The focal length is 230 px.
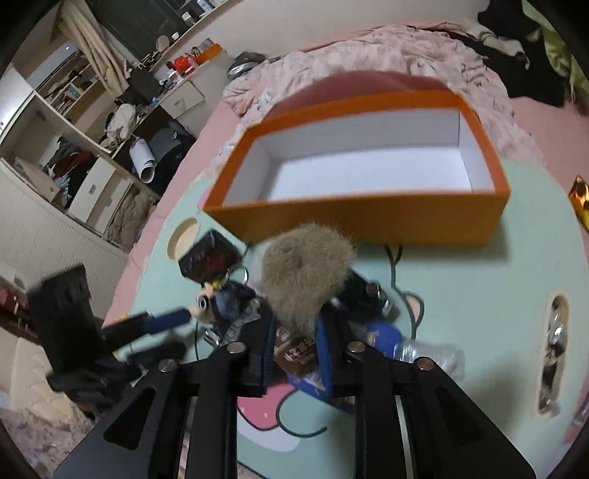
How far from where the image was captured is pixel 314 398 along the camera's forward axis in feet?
0.444

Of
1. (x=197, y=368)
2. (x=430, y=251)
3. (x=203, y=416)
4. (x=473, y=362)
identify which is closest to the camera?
(x=203, y=416)

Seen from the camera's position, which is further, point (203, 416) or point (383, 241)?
point (383, 241)

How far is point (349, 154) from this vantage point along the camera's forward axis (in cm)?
23.9

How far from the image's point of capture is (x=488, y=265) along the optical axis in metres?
0.119

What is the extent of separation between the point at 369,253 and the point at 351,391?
0.131 m

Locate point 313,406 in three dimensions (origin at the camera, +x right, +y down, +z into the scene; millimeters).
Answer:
(13, 112, 135)

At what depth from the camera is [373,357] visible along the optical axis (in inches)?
2.74

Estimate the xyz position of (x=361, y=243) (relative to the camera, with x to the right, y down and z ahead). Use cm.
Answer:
(5.4, -0.5, 18.1)

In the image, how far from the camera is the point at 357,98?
0.605 feet

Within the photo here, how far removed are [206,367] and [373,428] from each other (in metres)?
0.055

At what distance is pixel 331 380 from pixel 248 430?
146 mm

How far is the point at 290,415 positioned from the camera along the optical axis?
140 mm

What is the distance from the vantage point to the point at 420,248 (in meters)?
0.155

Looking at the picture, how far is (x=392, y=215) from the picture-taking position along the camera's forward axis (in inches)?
5.44

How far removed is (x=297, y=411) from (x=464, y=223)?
0.579ft

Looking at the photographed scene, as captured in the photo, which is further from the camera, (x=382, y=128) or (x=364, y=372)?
(x=382, y=128)
